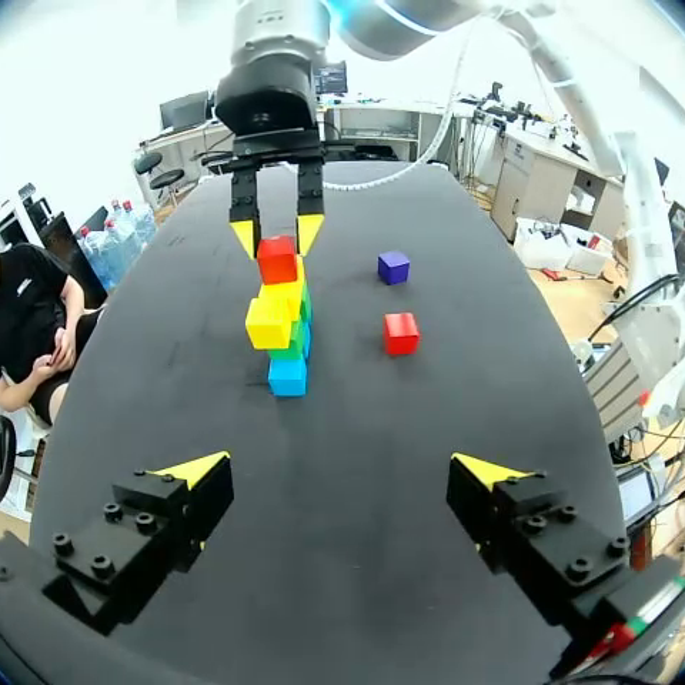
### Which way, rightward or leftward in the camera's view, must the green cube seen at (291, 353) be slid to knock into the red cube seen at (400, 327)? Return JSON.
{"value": "rightward"}

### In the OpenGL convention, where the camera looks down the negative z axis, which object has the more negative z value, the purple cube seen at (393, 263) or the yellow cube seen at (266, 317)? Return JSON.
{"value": "the purple cube"}

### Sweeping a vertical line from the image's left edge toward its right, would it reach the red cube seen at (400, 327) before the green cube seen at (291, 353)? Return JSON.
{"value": "no"}

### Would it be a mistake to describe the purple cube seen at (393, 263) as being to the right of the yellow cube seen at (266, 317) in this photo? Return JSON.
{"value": "no"}

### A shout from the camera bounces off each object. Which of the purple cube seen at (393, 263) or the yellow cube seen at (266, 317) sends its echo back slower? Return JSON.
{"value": "the purple cube"}

